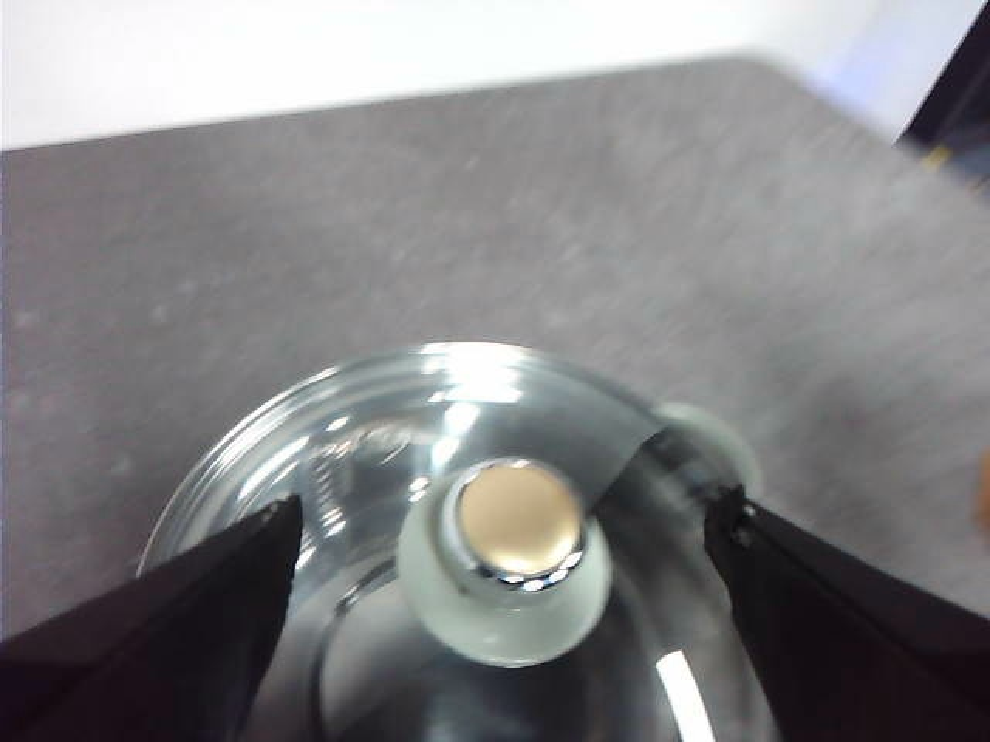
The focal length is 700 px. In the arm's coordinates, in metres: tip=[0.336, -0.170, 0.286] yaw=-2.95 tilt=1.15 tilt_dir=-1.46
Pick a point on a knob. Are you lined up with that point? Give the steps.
Knob: at (503, 565)
Where the gripper would land if lowered vertically: below the image
Error right in the image ≈ 0.011 m
Error up in the image ≈ 0.031 m
Image right, in the arm's axes = (cos(yaw), sin(yaw)) = (cos(-2.95), sin(-2.95)) = (-0.982, -0.190)
Image up, in the arm's axes = (-sin(yaw), cos(yaw)) = (0.190, -0.982)
Move = error right · image right + error up · image up = 0.011 · (-0.982, -0.190) + 0.031 · (0.190, -0.982) = (-0.005, -0.033) m
New position = tip + move = (0.336, -0.170) + (-0.005, -0.033) = (0.331, -0.203) m
Length of the move = √((-0.005)² + (-0.033)²) = 0.033 m
Lined up (within 0.02 m)? 0.033 ≥ 0.02, so no
